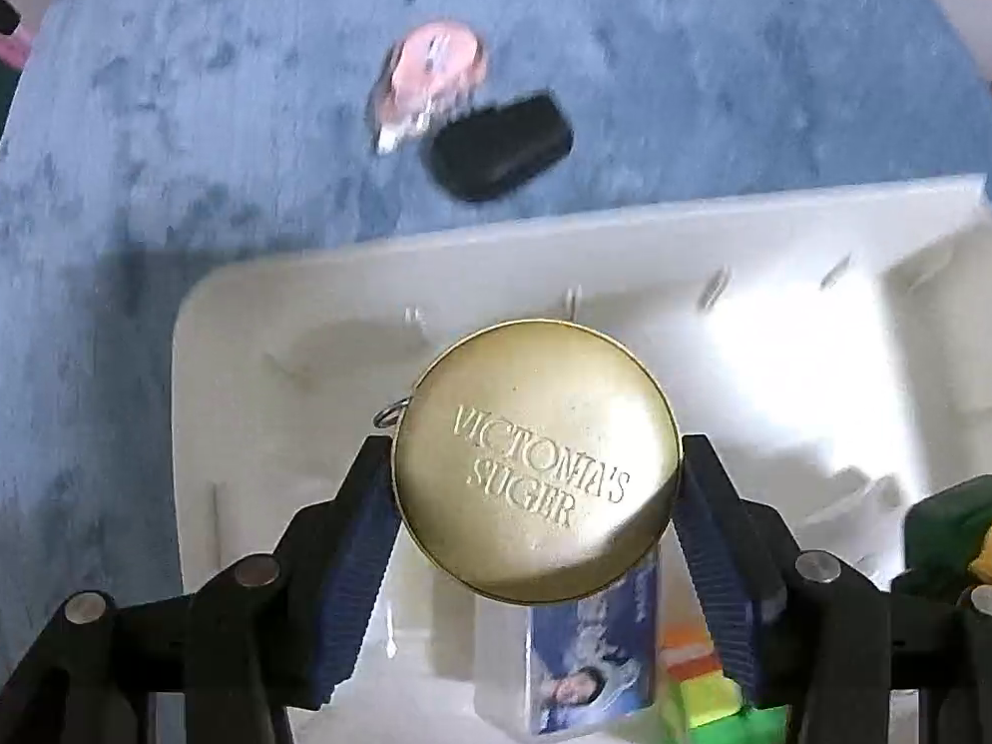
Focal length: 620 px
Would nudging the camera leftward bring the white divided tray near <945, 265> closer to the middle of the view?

no

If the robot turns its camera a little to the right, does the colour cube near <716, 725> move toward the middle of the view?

yes

